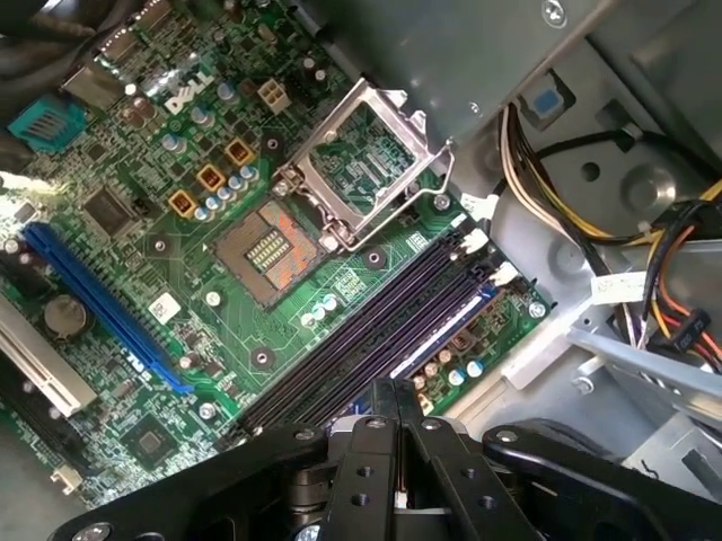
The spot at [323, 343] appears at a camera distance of 0.216 m.
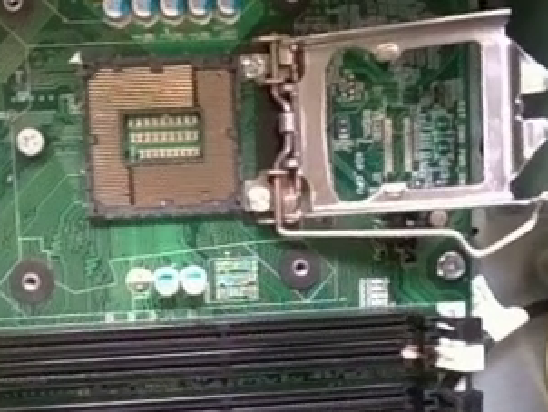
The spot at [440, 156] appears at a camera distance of 0.210 m.
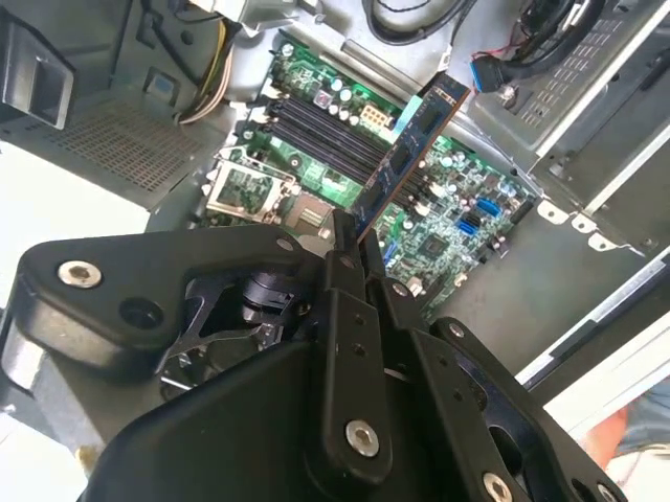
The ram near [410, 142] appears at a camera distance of 0.140 m.
